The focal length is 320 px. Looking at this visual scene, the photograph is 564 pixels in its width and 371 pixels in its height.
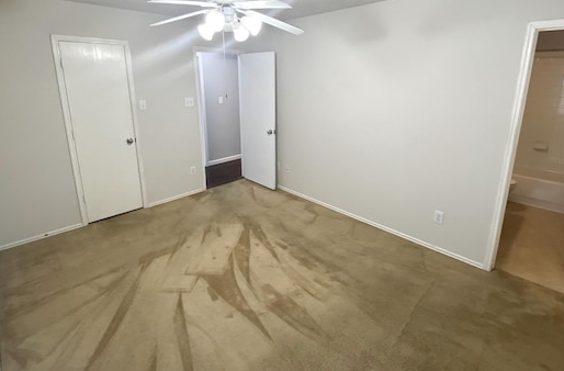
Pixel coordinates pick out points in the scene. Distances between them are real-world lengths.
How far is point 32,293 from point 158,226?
130 centimetres

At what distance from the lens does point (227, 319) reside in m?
2.24

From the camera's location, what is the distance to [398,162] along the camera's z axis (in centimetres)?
323

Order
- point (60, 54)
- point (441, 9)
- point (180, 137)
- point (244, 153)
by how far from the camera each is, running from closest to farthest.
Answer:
point (441, 9) < point (60, 54) < point (180, 137) < point (244, 153)

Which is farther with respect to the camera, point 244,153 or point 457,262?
point 244,153

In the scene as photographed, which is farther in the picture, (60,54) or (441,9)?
(60,54)

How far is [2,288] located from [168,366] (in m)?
1.74

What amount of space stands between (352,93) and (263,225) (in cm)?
178

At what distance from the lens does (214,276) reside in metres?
2.74

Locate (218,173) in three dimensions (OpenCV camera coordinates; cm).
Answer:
(-111, -21, 562)

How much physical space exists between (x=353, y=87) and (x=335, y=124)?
494 mm

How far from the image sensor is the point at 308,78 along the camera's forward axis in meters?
3.92

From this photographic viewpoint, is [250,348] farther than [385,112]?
No

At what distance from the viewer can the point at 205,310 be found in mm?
2343

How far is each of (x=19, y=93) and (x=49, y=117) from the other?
12.3 inches

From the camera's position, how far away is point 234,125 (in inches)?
256

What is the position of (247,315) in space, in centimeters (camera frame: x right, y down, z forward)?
(-24, 92, 228)

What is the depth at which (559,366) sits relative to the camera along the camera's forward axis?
187 centimetres

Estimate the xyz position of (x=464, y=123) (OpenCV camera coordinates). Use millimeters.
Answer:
(1573, -535, 2688)

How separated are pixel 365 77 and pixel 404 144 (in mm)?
821

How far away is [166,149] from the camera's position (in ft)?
13.8

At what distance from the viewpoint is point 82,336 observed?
212cm

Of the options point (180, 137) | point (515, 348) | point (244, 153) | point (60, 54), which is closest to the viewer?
point (515, 348)
